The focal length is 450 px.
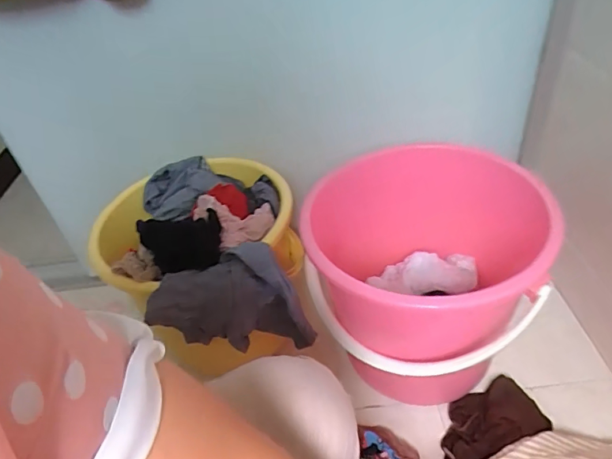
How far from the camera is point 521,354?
0.819 metres

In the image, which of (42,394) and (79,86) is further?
(79,86)

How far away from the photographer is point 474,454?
0.647m

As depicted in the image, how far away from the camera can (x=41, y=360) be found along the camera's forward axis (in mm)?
151

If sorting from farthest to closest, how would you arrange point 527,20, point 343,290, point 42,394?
1. point 527,20
2. point 343,290
3. point 42,394

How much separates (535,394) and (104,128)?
939 millimetres

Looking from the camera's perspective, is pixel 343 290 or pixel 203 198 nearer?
pixel 343 290

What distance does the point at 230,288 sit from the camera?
59.7 centimetres

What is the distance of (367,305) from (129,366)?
1.263 feet

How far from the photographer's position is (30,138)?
39.41 inches

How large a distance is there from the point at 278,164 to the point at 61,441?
0.686 metres

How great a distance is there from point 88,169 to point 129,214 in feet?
1.016

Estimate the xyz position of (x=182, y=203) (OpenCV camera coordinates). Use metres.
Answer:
(-0.215, -0.046, 0.783)

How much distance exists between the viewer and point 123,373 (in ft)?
0.623

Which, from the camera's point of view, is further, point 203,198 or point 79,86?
point 79,86

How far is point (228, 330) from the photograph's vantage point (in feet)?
2.093

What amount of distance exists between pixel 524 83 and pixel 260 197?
20.81 inches

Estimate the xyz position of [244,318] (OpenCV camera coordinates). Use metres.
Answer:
(-0.086, 0.125, 0.626)

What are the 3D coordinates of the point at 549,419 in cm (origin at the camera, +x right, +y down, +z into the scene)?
(37.0, 28.8, 67.7)

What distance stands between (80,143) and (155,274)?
0.516m

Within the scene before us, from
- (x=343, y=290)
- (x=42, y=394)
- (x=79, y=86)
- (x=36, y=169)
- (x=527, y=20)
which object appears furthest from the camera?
(x=36, y=169)

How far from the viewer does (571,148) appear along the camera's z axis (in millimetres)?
850

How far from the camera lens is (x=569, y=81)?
0.798 metres
